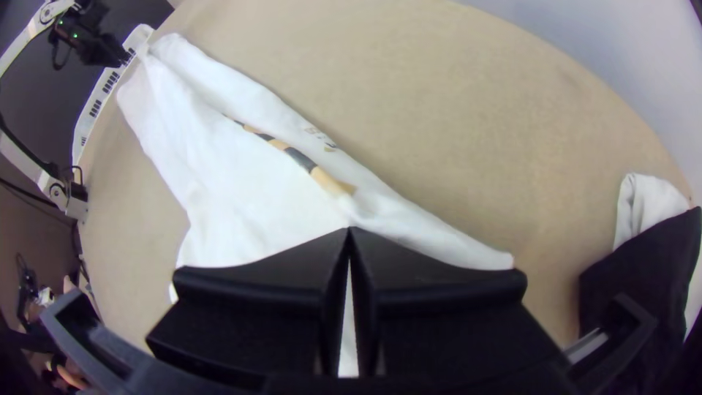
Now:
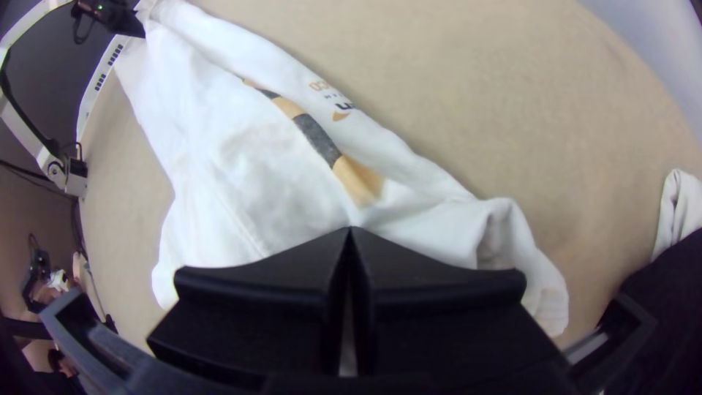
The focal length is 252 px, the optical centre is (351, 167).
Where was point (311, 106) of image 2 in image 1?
[304, 145]
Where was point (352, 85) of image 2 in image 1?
[337, 129]
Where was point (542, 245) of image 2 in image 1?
[500, 248]
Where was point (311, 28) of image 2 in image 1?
[304, 79]
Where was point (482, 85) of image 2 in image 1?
[443, 125]
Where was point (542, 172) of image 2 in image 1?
[494, 190]
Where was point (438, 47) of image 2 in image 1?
[408, 94]
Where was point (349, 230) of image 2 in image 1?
on the gripper
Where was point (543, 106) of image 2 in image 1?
[496, 136]
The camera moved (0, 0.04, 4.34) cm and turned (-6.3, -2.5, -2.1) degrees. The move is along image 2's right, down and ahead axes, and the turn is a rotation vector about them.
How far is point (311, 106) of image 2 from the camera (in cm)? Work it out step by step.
Same point in image 1: (304, 145)
Lens distortion: small
With the camera's turn undone = (304, 145) rotated by (6.3, 2.5, 2.1) degrees = (316, 115)
Shift in y = 115 - 106 = 9 px, too small to triangulate
Estimated depth ≈ 15.2 cm
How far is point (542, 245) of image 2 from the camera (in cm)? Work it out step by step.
Same point in image 1: (500, 248)
Lens distortion: too large to triangulate
Estimated depth ≈ 10.9 cm
